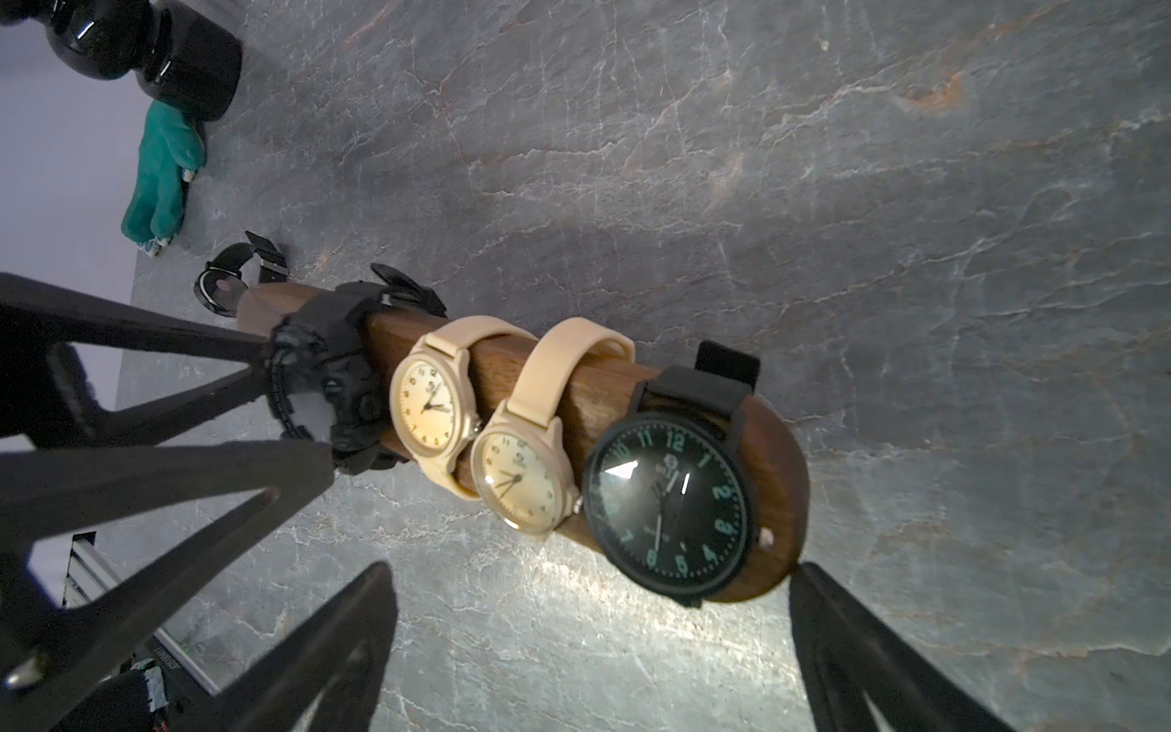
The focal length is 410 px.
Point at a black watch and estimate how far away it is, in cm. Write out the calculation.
Position in the image: (668, 494)
Edge pixels: (584, 471), (746, 474)
Size in the image = sqrt((746 - 584)^2 + (474 - 471)^2) = 162 px
True size ≈ 3.7 cm
Depth = focal length * true size / size in the image = 410 * 3.7 / 162 = 9.4 cm
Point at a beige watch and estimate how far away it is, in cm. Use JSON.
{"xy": [522, 471], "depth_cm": 11.1}
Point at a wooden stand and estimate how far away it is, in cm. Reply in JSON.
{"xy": [599, 390], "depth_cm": 10.9}
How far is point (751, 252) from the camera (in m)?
0.173
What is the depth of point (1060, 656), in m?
0.124
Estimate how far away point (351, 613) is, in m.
0.080
